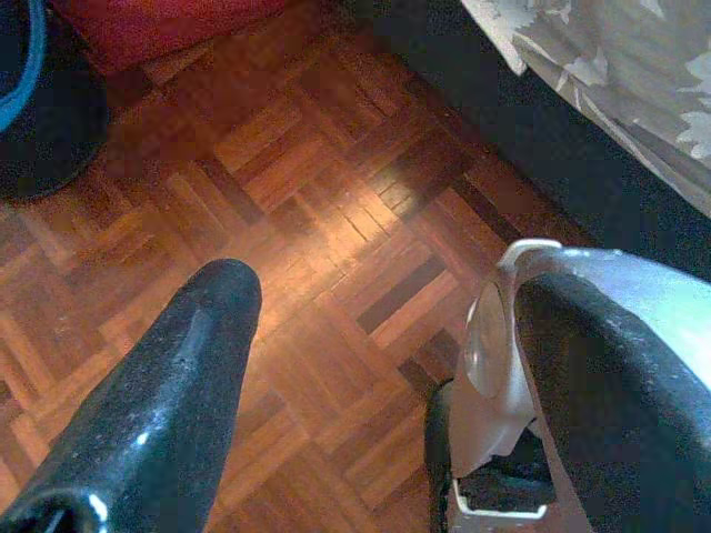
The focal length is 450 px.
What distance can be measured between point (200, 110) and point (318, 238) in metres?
0.256

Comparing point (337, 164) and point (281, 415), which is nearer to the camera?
point (281, 415)

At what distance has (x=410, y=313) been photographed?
56.2cm

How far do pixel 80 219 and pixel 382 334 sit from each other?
1.453 ft

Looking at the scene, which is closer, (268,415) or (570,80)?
(570,80)

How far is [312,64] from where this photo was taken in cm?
63.9

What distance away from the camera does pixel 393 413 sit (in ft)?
1.772

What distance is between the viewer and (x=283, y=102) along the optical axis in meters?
0.631

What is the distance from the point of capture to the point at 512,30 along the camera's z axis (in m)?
0.384

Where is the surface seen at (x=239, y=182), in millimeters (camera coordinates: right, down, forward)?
(-160, -113, 613)

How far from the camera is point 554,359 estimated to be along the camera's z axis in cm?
8.6

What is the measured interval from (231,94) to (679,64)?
53.3 centimetres

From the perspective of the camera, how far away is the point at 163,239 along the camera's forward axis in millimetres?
604

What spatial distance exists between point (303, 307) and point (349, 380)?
107mm

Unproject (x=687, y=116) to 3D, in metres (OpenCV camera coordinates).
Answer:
(0.230, -0.104, 0.311)

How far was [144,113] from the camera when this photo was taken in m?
0.643

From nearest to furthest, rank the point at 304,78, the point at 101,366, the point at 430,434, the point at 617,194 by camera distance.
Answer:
the point at 617,194 < the point at 430,434 < the point at 101,366 < the point at 304,78

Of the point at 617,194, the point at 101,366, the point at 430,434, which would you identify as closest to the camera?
the point at 617,194

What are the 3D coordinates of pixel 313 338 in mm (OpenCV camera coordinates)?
(-55, 91, 564)

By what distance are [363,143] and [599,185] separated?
0.299 metres

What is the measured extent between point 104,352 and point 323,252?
0.309 m

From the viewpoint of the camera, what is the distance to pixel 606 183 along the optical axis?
43.0cm

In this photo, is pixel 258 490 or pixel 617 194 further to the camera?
pixel 258 490
